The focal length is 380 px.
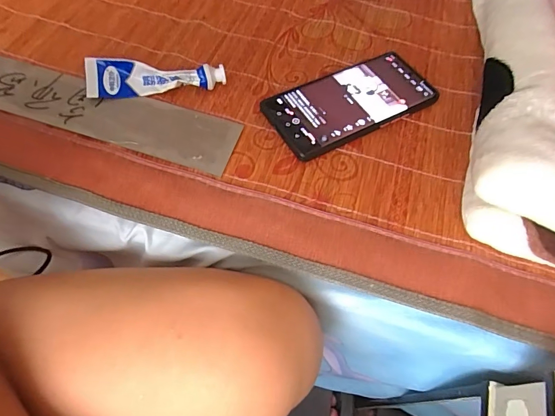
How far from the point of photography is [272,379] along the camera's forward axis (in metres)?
0.217

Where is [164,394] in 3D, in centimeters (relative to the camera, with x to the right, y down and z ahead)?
(-6.4, 10.5, 21.1)

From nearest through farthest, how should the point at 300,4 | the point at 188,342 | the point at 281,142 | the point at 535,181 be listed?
the point at 188,342, the point at 535,181, the point at 281,142, the point at 300,4

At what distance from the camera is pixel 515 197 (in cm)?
26.4

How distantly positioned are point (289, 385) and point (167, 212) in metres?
0.155

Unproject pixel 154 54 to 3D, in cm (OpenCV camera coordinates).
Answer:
(-12.8, -15.9, 38.8)

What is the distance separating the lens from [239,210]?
11.74 inches

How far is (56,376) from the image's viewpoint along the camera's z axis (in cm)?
22.2

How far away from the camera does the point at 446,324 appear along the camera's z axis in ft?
0.921

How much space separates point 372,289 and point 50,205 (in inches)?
10.59

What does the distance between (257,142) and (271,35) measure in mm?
155

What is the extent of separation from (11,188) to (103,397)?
0.204m

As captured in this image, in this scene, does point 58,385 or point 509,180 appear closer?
point 58,385

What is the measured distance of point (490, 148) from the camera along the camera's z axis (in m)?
0.270

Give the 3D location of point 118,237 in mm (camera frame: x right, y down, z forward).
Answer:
(-132, 25, 309)

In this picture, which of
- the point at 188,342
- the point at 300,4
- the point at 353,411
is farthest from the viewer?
the point at 353,411

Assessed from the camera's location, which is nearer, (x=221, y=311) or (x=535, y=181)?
(x=221, y=311)

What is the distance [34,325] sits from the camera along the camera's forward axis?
24.4cm

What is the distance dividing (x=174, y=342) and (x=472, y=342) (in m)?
0.213

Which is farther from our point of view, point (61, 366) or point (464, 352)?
point (464, 352)

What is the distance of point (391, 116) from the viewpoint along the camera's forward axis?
351 millimetres

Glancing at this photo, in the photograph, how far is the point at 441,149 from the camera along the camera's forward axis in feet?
1.106

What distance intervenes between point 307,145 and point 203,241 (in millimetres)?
122
